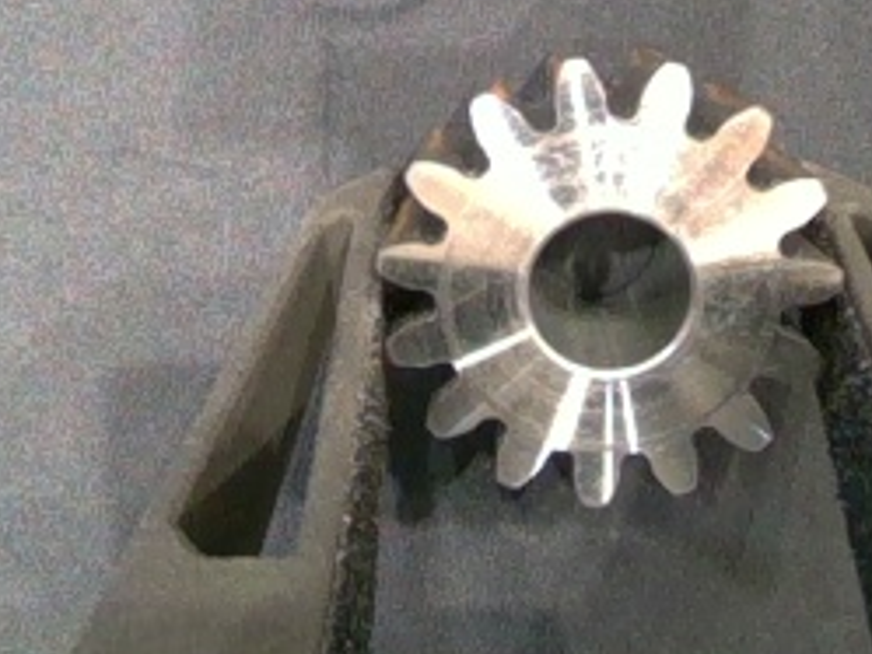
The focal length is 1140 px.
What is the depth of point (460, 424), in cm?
10.3
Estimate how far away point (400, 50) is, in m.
0.121
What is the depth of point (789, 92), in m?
0.121
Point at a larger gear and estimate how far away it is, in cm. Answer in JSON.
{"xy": [614, 278], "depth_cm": 10.5}
